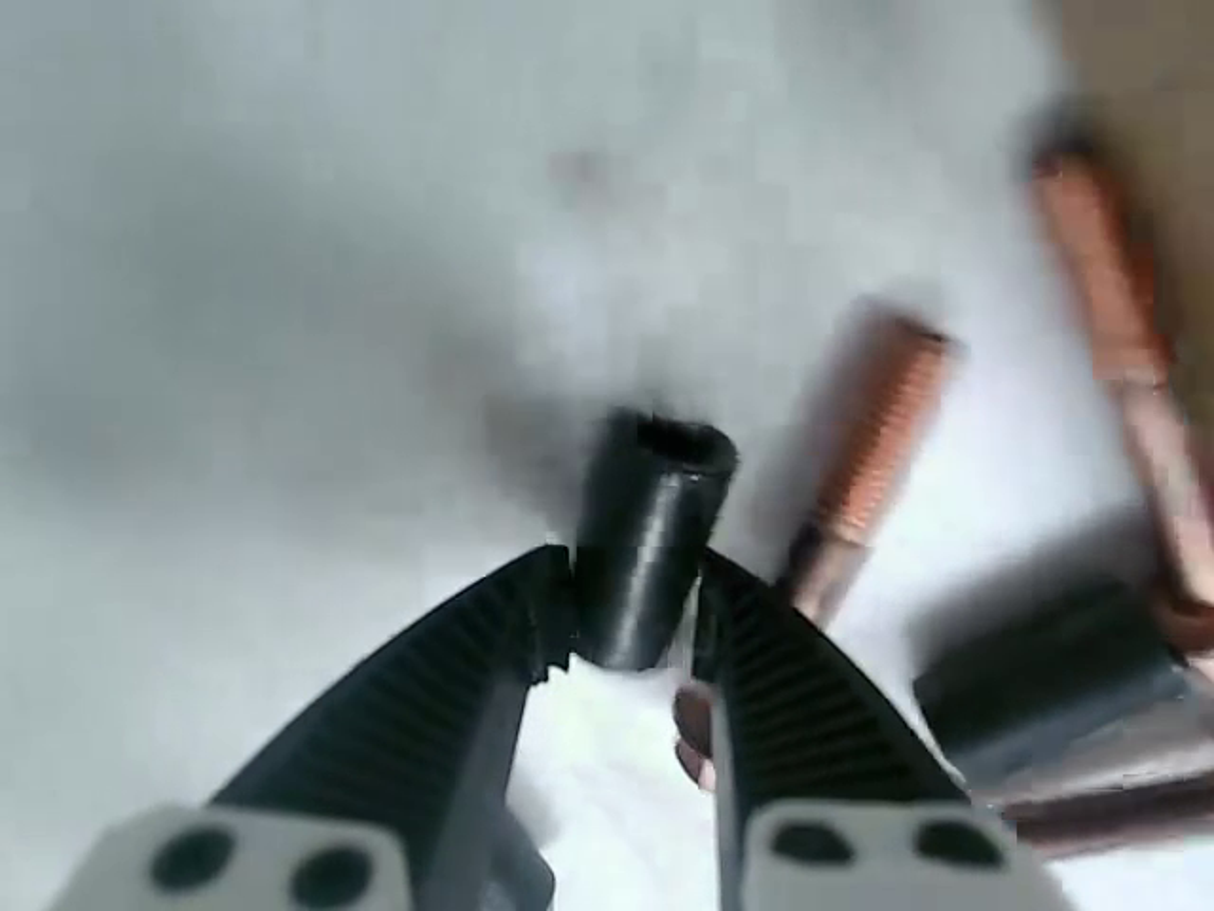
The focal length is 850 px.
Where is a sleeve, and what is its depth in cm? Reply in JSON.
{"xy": [649, 515], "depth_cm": 11.1}
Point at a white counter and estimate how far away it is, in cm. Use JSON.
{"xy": [249, 285], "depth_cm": 11.1}
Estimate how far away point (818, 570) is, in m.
0.124
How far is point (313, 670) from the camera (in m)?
0.138
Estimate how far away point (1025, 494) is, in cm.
11.8
